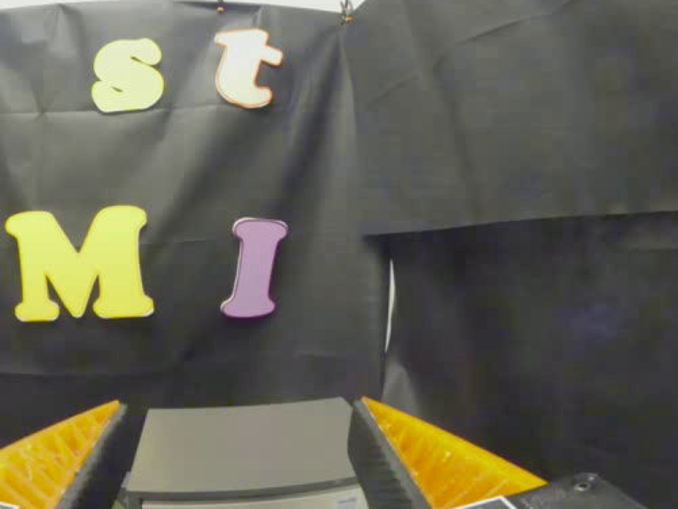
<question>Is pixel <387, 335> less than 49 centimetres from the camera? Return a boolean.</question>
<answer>False</answer>
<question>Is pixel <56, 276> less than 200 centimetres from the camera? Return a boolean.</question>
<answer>True</answer>
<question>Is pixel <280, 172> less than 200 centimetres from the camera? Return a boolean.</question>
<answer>True</answer>
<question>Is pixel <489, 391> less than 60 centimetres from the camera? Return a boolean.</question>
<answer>False</answer>
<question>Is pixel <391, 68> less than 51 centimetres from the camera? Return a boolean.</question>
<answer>False</answer>
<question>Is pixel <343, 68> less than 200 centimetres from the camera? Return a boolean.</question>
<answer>True</answer>
